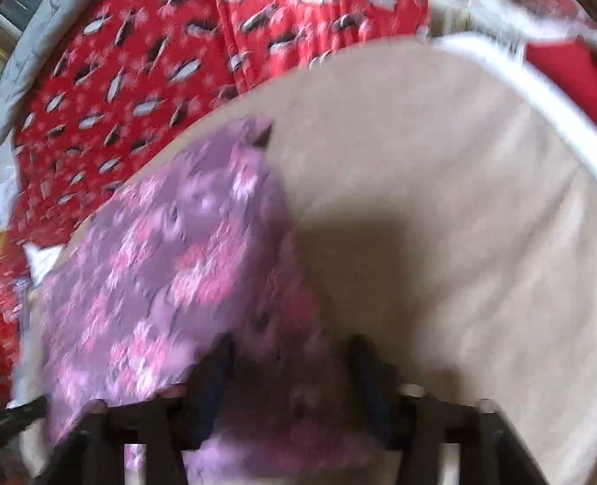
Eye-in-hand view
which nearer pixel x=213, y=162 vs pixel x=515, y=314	pixel x=515, y=314
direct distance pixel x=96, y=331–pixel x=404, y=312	232mm
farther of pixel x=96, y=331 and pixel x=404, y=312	pixel x=96, y=331
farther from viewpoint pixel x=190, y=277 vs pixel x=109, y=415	pixel x=190, y=277
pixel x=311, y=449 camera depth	85mm
